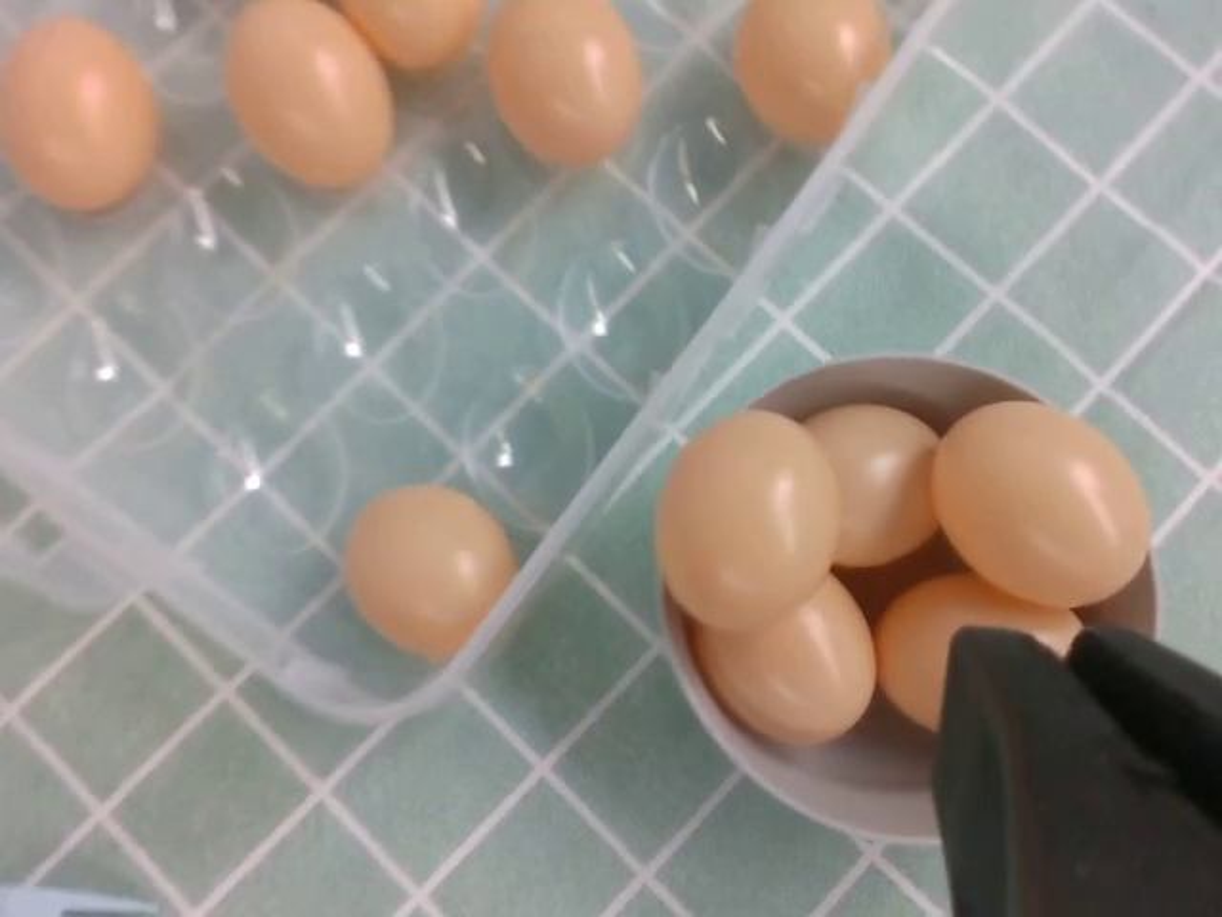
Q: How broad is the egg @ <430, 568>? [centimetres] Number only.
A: 4.2
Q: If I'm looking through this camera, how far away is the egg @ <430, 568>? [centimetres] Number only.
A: 28.2
